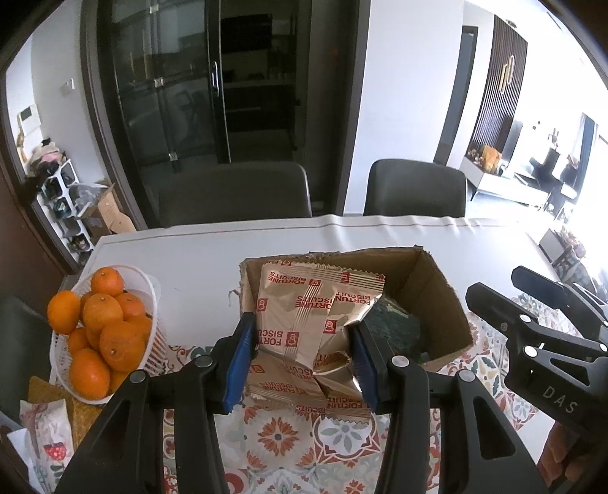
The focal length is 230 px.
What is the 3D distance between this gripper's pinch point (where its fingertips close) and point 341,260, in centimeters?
15.2

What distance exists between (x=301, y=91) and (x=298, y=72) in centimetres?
13.0

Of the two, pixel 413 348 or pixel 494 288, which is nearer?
pixel 413 348

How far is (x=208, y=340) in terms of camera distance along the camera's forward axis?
0.337 meters

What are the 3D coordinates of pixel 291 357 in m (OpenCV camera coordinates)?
(-0.004, 0.042, 0.093)

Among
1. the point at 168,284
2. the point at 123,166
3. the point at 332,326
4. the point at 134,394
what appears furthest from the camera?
the point at 123,166

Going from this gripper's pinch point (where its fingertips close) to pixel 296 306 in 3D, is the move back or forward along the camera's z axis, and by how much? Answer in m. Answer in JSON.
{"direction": "back", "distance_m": 0.025}

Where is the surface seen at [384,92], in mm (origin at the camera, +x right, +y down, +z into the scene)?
(446, -888, 961)

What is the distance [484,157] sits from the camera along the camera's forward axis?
70.39 inches

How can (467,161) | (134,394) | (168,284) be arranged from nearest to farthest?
(134,394) < (168,284) < (467,161)

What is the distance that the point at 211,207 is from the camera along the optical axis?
509 millimetres

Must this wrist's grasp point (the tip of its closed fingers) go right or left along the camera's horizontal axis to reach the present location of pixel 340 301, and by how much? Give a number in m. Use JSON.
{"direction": "right", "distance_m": 0.019}

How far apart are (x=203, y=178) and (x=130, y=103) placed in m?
1.147

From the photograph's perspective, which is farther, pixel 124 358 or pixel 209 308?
pixel 209 308

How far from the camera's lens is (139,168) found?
1.209 m

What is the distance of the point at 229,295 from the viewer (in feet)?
1.286

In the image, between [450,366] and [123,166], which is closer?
[450,366]

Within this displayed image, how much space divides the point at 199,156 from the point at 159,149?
0.941ft

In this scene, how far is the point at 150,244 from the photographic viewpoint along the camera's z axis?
473 millimetres

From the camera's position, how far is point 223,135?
45.74 inches

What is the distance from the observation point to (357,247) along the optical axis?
48.3cm

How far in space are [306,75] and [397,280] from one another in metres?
1.327

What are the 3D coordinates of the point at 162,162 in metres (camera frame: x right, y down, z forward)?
(-0.892, -0.618, 1.222)

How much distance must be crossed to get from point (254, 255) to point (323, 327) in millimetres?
380

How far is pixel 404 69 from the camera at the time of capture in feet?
2.775

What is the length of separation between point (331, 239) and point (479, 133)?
2721 mm

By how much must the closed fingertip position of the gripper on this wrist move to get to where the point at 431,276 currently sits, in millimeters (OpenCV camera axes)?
(167, -12, 137)
